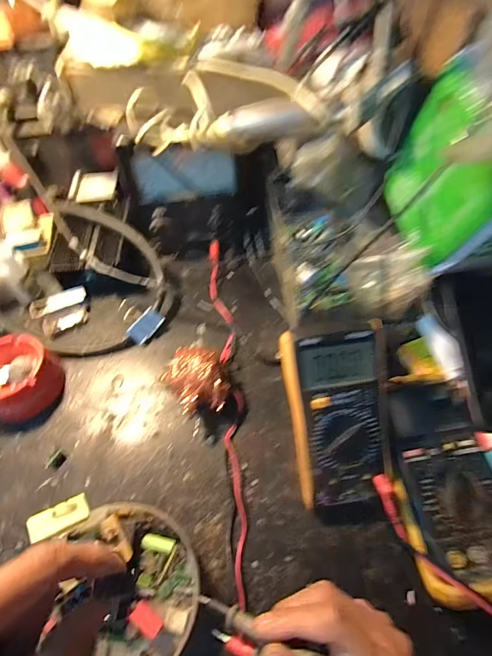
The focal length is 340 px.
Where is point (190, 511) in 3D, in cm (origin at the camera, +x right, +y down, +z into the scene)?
(-5.4, 17.8, 33.5)

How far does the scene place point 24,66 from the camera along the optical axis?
463 mm

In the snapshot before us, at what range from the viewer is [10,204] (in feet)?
1.674

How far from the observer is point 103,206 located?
1.695 feet

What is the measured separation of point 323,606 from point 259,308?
329 mm

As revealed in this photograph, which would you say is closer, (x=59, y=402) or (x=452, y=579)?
(x=452, y=579)

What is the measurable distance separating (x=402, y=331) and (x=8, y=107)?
1.990 feet

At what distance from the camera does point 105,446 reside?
14.67 inches

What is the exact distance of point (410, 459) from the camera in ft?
1.050

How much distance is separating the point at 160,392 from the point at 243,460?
12.8 centimetres

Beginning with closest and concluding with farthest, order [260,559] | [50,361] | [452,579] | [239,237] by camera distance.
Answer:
[452,579] → [260,559] → [50,361] → [239,237]

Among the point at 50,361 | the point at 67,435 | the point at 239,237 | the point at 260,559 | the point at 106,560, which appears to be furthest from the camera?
the point at 239,237

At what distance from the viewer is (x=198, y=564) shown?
30.9 centimetres

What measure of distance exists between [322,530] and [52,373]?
0.349 m

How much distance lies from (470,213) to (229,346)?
28.5cm

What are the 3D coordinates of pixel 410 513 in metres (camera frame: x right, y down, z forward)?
(0.147, 0.166, 0.307)

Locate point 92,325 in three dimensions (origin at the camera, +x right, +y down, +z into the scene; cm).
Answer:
(-21.1, -0.4, 47.2)

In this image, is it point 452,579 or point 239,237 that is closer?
point 452,579

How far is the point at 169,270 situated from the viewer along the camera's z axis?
0.514 m

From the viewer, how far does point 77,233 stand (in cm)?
47.3

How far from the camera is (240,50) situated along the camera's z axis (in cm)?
40.1

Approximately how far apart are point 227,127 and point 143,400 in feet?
1.046

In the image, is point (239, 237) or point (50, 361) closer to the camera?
point (50, 361)
